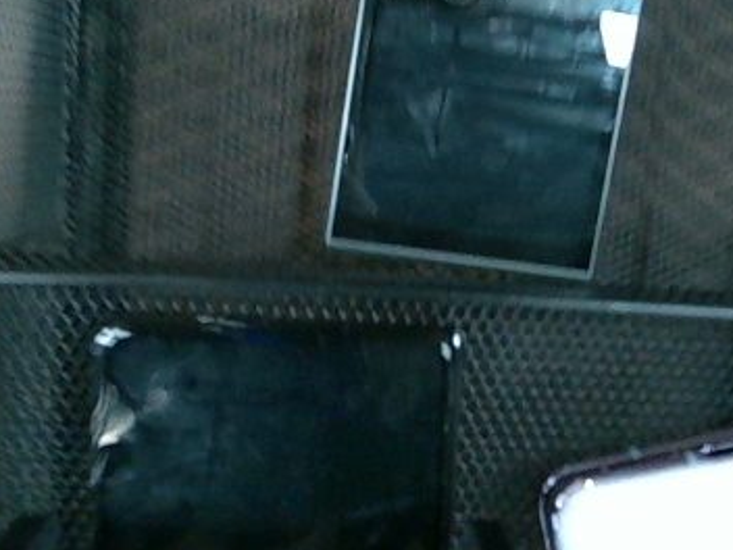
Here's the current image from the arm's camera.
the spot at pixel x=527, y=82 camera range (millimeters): 209
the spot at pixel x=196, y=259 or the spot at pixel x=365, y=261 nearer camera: spot at pixel x=365, y=261
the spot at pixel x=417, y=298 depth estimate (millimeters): 151
